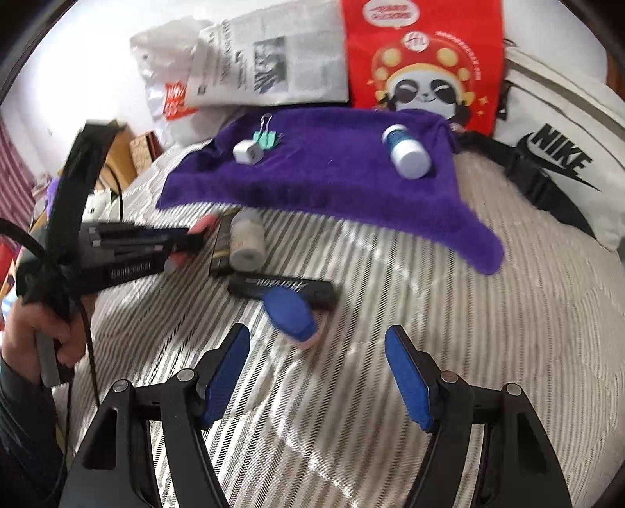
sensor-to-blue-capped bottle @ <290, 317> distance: 12 cm
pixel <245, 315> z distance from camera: 17 cm
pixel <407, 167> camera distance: 22 cm
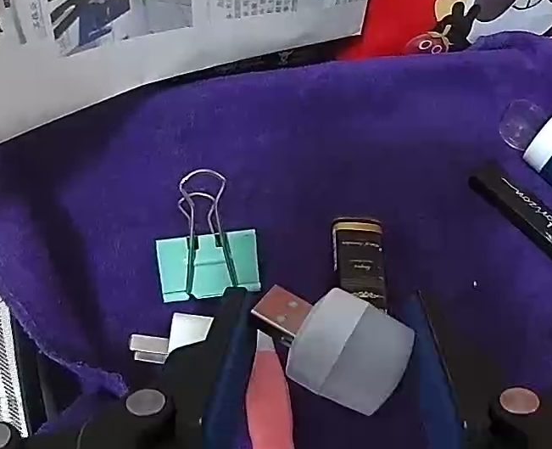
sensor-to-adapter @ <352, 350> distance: 11 cm
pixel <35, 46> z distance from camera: 17 cm
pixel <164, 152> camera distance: 24 cm
